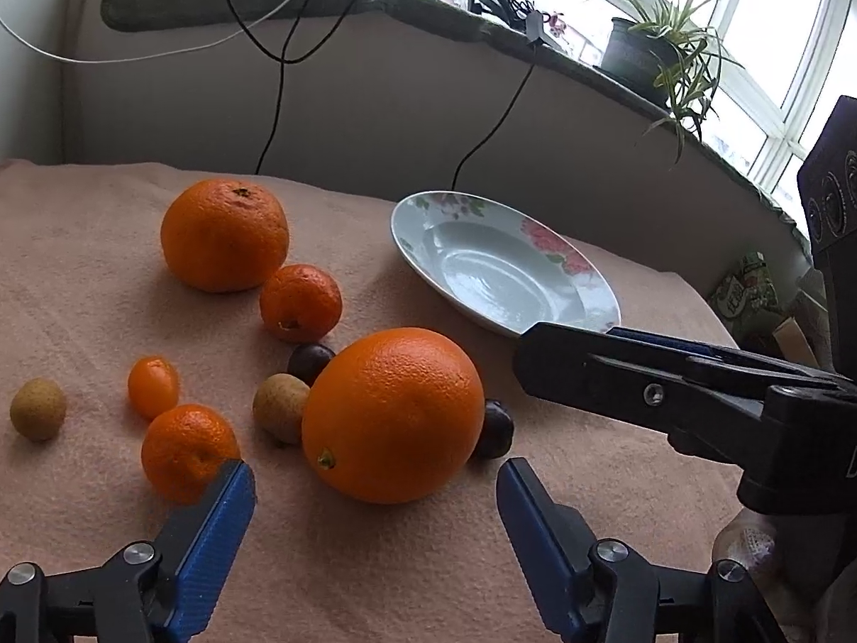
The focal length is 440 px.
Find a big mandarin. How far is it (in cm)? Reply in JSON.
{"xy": [395, 412], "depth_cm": 13.7}
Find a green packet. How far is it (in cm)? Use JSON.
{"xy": [742, 300], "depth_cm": 66.1}
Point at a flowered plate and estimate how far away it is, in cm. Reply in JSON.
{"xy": [513, 275], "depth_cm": 32.5}
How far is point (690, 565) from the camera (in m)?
0.176
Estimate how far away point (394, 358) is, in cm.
14.7
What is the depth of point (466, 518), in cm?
17.3
